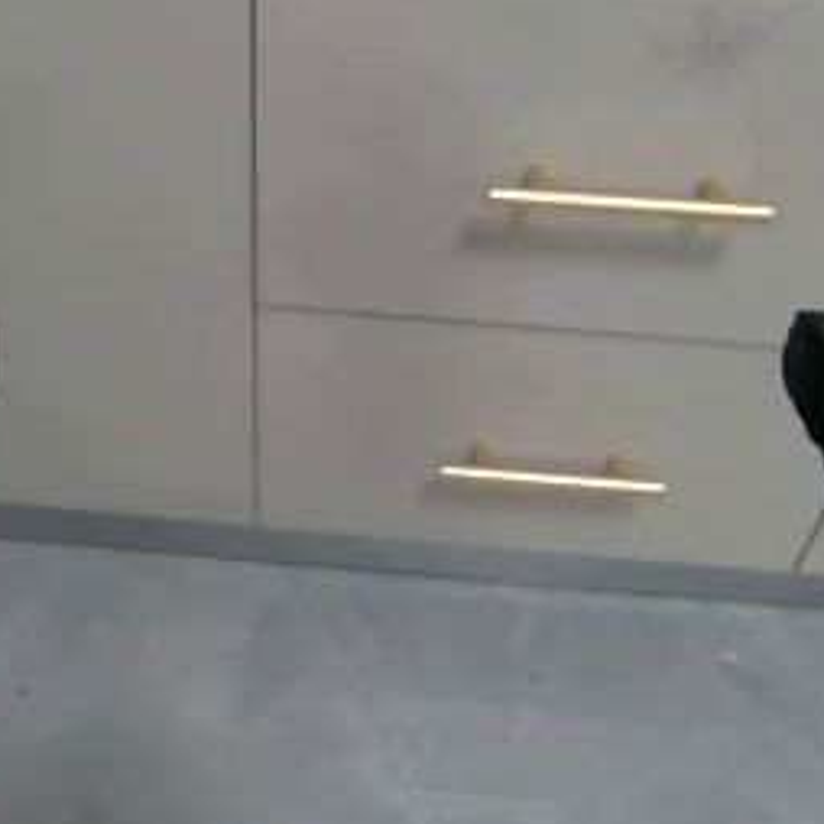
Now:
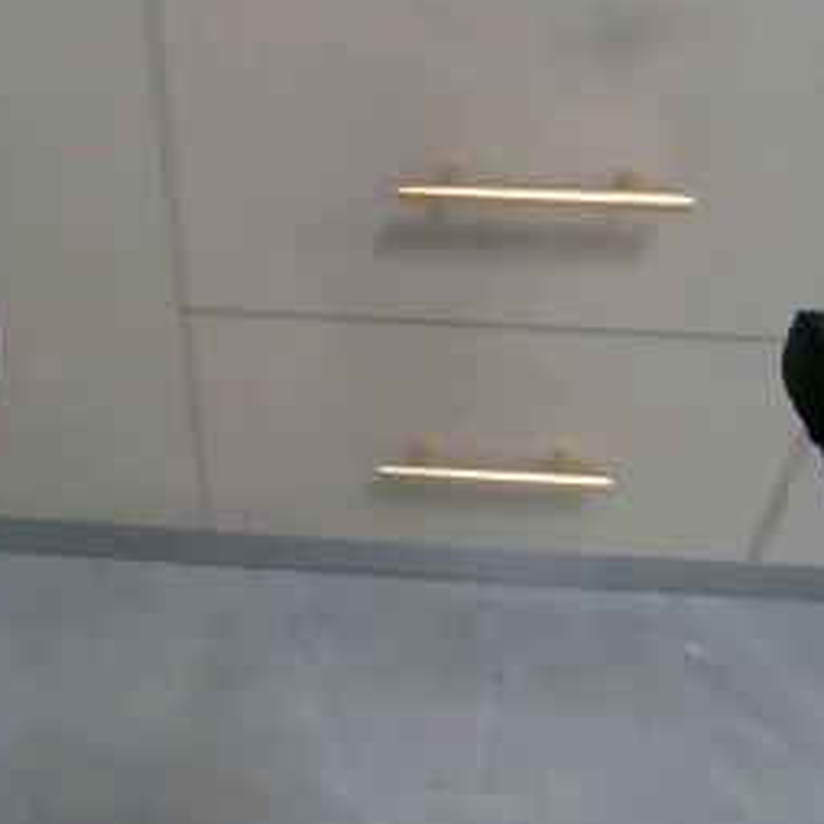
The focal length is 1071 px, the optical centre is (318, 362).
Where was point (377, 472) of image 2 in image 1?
[436, 472]
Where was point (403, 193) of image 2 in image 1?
[493, 196]
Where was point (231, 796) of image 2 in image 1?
[279, 792]
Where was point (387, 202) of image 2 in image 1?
[471, 205]
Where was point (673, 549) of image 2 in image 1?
[710, 558]
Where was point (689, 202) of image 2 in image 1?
[769, 214]
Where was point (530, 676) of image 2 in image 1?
[571, 680]
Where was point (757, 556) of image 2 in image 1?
[800, 565]
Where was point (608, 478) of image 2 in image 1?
[660, 484]
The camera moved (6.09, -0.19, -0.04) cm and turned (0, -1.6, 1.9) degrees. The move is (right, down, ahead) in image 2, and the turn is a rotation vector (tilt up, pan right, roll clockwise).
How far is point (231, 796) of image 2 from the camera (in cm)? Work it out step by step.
In image 1: (279, 792)
Lens distortion: small
Corrected for the turn = (279, 792) rotated by (0, 1.6, -1.9) degrees = (323, 792)
Shift in x = 323 − 231 = 92 px
Pixels from centre = 323 − 318 = 5 px
Depth = (focal length × move right − pixels from centre × move ahead) / shift = (1071 × 6.09 − 5 × (-0.04)) / 92 = (6522.39 − (-0.2)) / 92 = 6522.59 / 92 = 70.9 cm
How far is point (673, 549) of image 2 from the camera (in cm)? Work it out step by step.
In image 1: (710, 558)
Lens distortion: small
Corrected for the turn = (710, 558) rotated by (0, 1.6, -1.9) degrees = (751, 546)
Shift in x = 751 − 673 = 78 px
Pixels from centre = 751 − 318 = 433 px
Depth = (focal length × move right − pixels from centre × move ahead) / shift = (1071 × 6.09 − 433 × (-0.04)) / 78 = (6522.39 − (-17.32)) / 78 = 6539.71 / 78 = 83.8 cm
